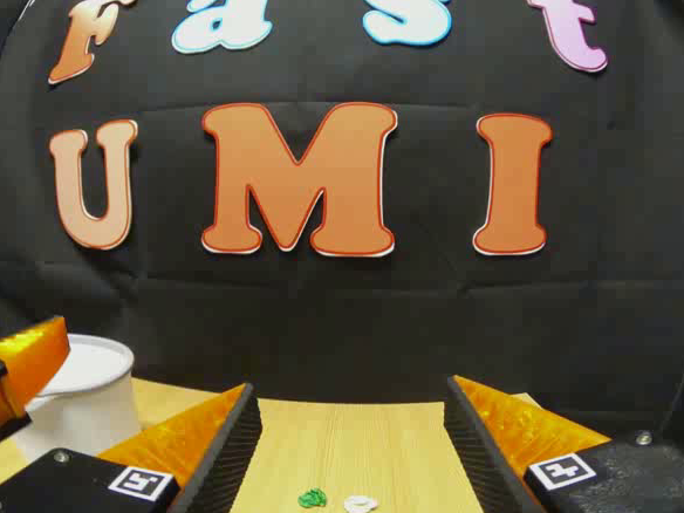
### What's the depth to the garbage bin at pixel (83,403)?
27.6 centimetres.

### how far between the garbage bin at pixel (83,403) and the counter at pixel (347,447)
44.5 centimetres.

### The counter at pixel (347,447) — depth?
57.3 centimetres.

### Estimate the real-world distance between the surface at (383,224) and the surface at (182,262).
39.8 centimetres.

